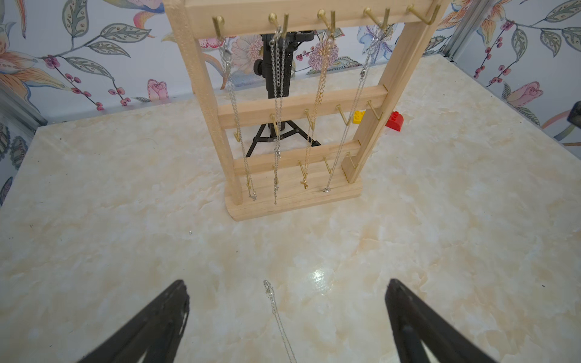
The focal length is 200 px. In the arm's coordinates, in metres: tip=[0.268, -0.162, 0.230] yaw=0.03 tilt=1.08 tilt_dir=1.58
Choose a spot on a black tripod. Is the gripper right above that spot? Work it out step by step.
Black tripod: pixel (265, 70)
Spot straight below the gripper: (283, 316)
Offset right in the image ≈ -0.031 m
Offset up in the image ≈ 0.281 m
Image right, in the arm's axes = (cos(yaw), sin(yaw)) = (cos(0.03), sin(0.03)) = (1.000, 0.030)
Image up, in the arm's axes = (-sin(yaw), cos(yaw)) = (-0.030, 1.000)
Move = offset right * image right + offset up * image up = -0.031 * (1.000, 0.030) + 0.281 * (-0.030, 1.000) = (-0.039, 0.280) m
New position = tip + move = (0.268, -0.162) + (-0.039, 0.280) = (0.229, 0.118) m
Length of the move = sqrt((-0.039)^2 + 0.280^2) = 0.283 m
Lined up (within 0.02 m)? 0.283 >= 0.02, so no
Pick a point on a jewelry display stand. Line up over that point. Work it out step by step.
Jewelry display stand: pixel (245, 15)
Spot straight below the gripper: (283, 316)
Offset right in the image ≈ -0.032 m
Offset up in the image ≈ 0.165 m
Image right, in the arm's axes = (cos(yaw), sin(yaw)) = (cos(0.03), sin(0.03)) = (1.000, 0.030)
Image up, in the arm's axes = (-sin(yaw), cos(yaw)) = (-0.030, 1.000)
Move = offset right * image right + offset up * image up = -0.032 * (1.000, 0.030) + 0.165 * (-0.030, 1.000) = (-0.037, 0.164) m
New position = tip + move = (0.268, -0.162) + (-0.037, 0.164) = (0.231, 0.002) m
Length of the move = sqrt((-0.037)^2 + 0.164^2) = 0.168 m
Lined up already (within 0.02 m)? 0.168 >= 0.02, so no
